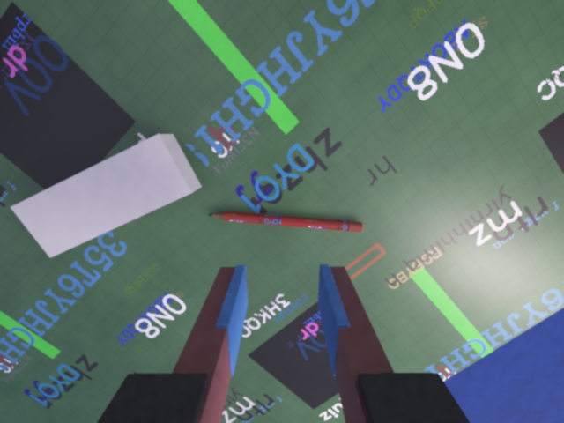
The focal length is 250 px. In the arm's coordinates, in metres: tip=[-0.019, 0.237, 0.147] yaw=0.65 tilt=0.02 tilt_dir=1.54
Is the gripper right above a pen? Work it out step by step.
Pen: pixel (289, 221)
Going straight down, the gripper lands at: (281, 230)
Error right in the picture: about 0.006 m
Error up in the picture: about 0.010 m
Picture right, in the arm's axes = (cos(yaw), sin(yaw)) = (cos(0.65), sin(0.65)) = (0.796, 0.605)
Picture up, in the arm's axes = (-sin(yaw), cos(yaw)) = (-0.605, 0.796)
Move = error right * picture right + error up * picture up = 0.006 * (0.796, 0.605) + 0.010 * (-0.605, 0.796) = (-0.001, 0.012) m
New position = tip + move = (-0.019, 0.237) + (-0.001, 0.012) = (-0.020, 0.249) m
Distance to move = sqrt((-0.001)^2 + 0.012^2) = 0.012 m
Lined up (within 0.02 m)? 0.012 < 0.02, so yes
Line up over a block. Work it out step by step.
Block: pixel (108, 195)
Going straight down, the gripper lands at: (281, 230)
Error right in the picture: about -0.124 m
Error up in the picture: about 0.037 m
Picture right, in the arm's axes = (cos(yaw), sin(yaw)) = (cos(0.65), sin(0.65)) = (0.796, 0.605)
Picture up, in the arm's axes = (-sin(yaw), cos(yaw)) = (-0.605, 0.796)
Move = error right * picture right + error up * picture up = -0.124 * (0.796, 0.605) + 0.037 * (-0.605, 0.796) = (-0.121, -0.046) m
New position = tip + move = (-0.019, 0.237) + (-0.121, -0.046) = (-0.140, 0.191) m
Distance to move = sqrt((-0.121)^2 + (-0.046)^2) = 0.129 m
Lined up to begin with (within 0.02 m)? 0.129 >= 0.02, so no
